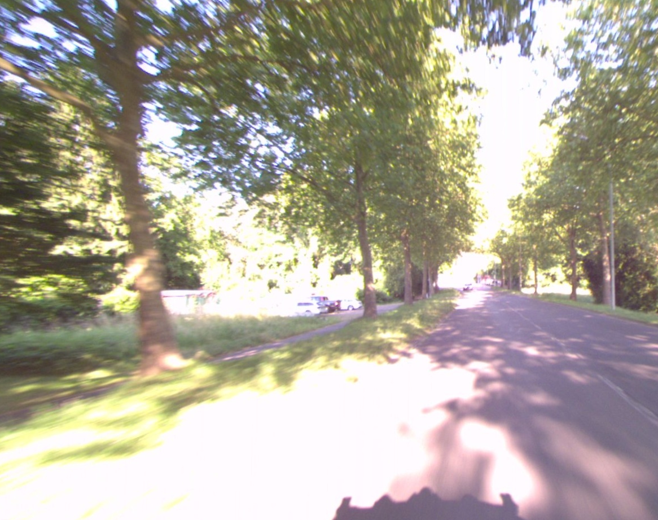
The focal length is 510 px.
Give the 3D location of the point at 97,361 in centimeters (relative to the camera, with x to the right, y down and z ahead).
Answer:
(-717, 351, 2057)

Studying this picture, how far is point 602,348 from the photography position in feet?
36.3

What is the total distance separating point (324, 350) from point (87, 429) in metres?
7.02

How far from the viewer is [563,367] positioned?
357 inches

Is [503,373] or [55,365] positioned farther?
[55,365]

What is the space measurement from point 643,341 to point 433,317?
477 inches

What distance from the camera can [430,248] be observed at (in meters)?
45.3

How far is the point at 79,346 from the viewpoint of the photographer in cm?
2204

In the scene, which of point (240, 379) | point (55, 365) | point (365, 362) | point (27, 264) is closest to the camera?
point (240, 379)

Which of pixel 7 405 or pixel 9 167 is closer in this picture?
pixel 7 405

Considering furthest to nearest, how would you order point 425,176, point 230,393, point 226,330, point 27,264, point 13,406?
point 226,330, point 425,176, point 27,264, point 13,406, point 230,393

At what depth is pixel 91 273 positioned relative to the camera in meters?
18.6

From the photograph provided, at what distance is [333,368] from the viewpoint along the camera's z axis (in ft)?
32.7

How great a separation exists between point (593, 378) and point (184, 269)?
5815 cm

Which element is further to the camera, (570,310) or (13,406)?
(570,310)

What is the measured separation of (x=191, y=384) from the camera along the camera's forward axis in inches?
395

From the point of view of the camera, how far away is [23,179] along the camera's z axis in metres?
18.5

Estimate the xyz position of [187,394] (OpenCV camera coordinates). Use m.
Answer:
(-2.03, 2.15, 9.18)

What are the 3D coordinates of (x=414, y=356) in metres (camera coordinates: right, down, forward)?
(2.18, 2.36, 12.52)

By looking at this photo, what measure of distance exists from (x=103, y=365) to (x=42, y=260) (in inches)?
173

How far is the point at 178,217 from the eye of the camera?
5890 centimetres

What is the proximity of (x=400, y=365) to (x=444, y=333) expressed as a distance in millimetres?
6914

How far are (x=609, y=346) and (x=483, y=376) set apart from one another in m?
4.89
